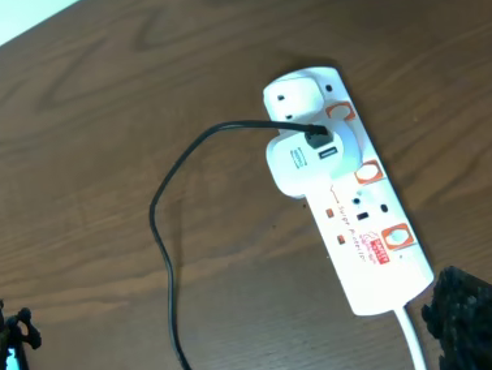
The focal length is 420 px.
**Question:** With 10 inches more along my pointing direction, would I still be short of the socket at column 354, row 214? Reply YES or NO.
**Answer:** NO

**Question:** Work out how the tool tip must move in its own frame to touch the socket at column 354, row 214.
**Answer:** right: 4.7 inches, down: 4.1 inches and forward: 8.7 inches

